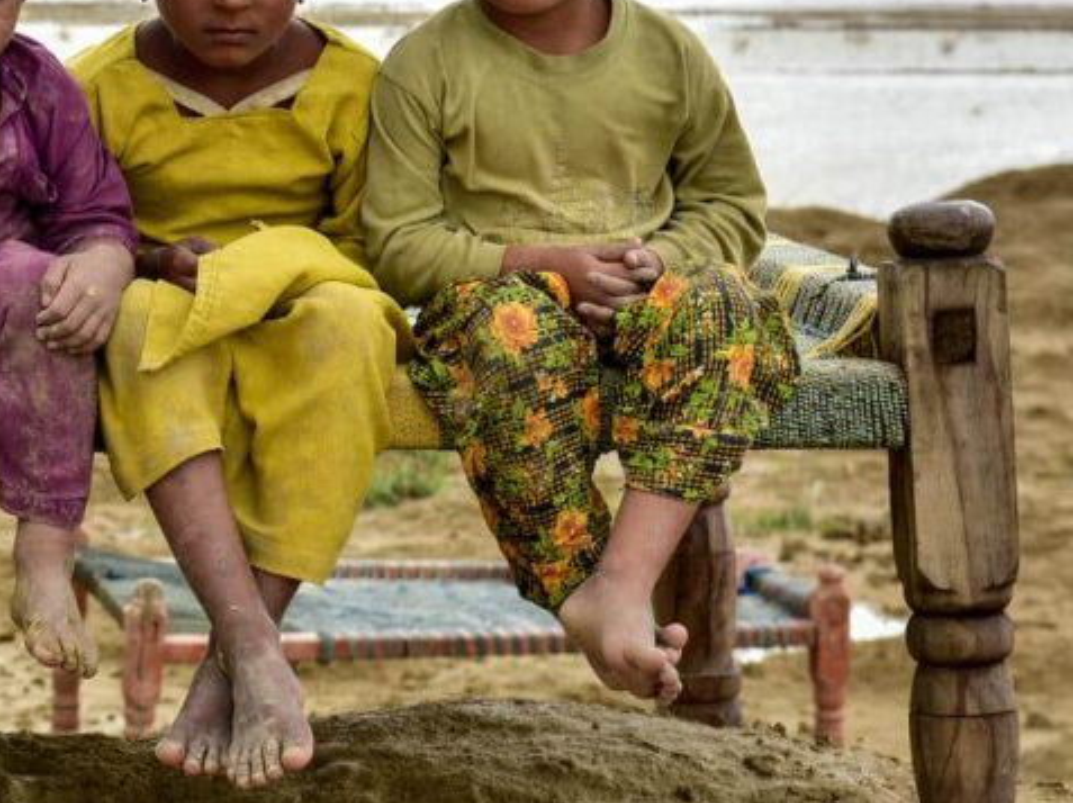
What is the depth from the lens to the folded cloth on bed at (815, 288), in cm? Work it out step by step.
Edges: (815, 246), (815, 358)
Actual size across the line of sight ≈ 18.1 cm
Size in the image = 358 − 246 = 112 px
Focal length ≈ 2570 px
Distance from the camera = focal length × actual size / size in the image = 2570 × 18.1 / 112 = 415.3 cm
